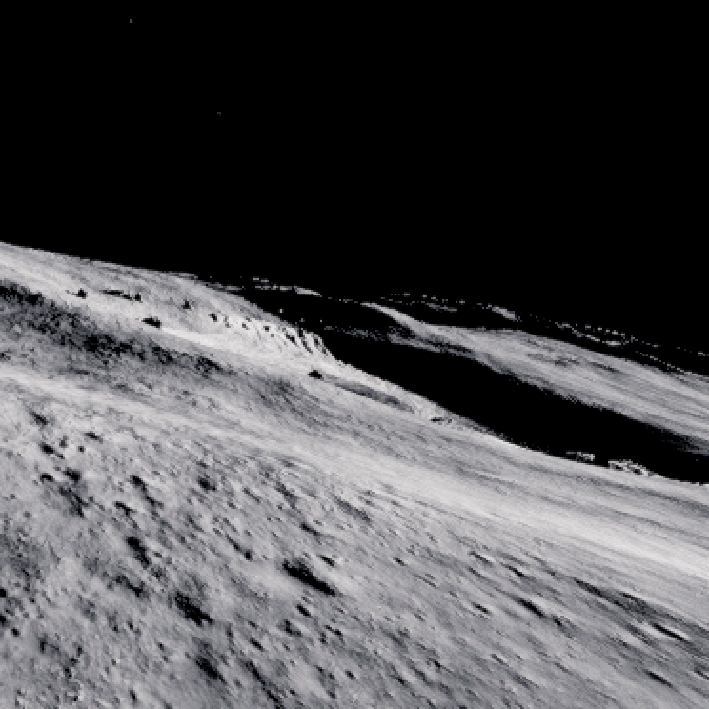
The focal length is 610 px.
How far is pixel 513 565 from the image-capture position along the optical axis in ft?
61.0

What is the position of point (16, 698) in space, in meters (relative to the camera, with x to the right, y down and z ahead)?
(-4.44, 4.42, 8.25)

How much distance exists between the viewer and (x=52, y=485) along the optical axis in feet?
48.3

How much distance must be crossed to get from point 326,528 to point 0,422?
1045 centimetres

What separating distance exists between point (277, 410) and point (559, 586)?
39556 millimetres

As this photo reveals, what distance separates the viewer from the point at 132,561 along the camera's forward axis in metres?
12.3

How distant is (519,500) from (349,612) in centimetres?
2687

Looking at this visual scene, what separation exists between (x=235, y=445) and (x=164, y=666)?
17301 millimetres

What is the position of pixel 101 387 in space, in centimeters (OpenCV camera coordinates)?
(-1914, 247, 4506)

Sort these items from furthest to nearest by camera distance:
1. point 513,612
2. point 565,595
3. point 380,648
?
point 565,595 > point 513,612 > point 380,648

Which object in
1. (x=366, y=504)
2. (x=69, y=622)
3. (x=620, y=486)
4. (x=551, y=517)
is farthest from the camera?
(x=620, y=486)

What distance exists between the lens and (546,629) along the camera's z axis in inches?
575

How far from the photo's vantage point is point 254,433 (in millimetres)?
41016

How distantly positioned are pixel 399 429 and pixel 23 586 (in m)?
50.5

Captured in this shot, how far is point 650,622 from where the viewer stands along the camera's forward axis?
668 inches

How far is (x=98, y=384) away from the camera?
47294 mm

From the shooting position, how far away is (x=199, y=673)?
978 centimetres

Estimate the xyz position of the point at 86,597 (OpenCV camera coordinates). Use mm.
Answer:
(-4633, 4108, 10731)

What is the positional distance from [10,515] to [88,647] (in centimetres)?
445

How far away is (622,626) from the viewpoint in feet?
52.9

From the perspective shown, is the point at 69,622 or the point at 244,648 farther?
the point at 244,648

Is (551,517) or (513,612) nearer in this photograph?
(513,612)

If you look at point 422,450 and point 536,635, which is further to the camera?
point 422,450
